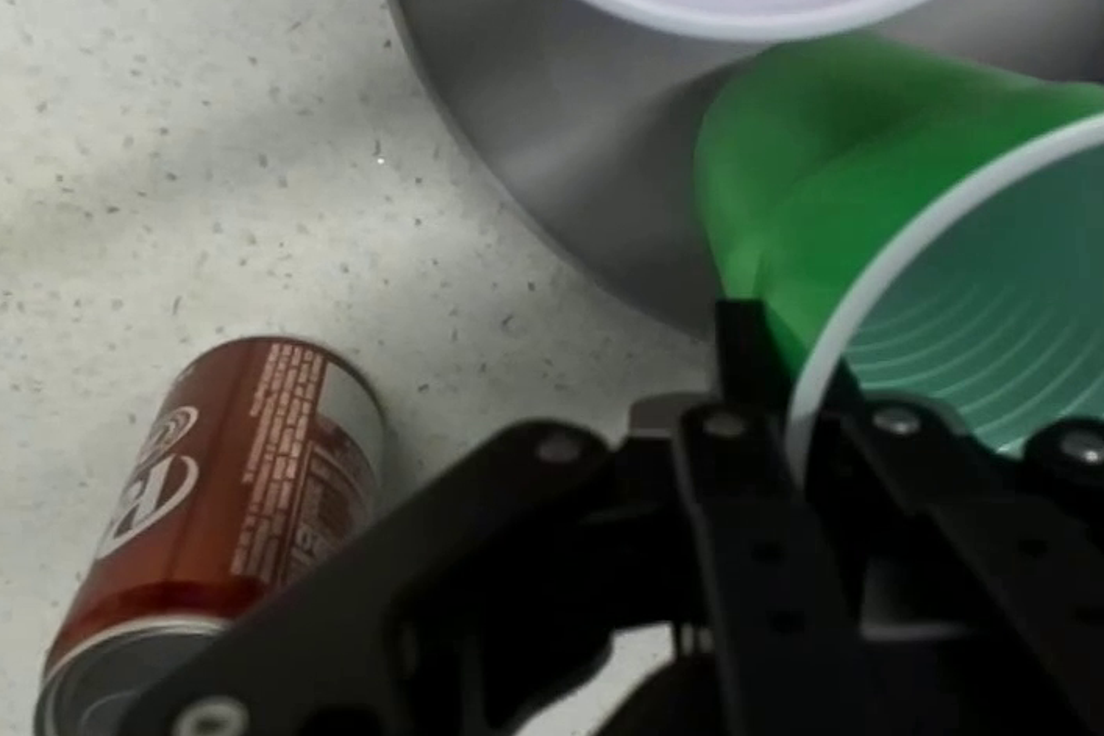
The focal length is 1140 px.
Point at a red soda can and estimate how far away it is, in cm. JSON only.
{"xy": [252, 486], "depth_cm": 22.9}
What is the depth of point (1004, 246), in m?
0.216
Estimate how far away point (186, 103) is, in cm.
26.4
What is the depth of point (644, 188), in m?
0.273
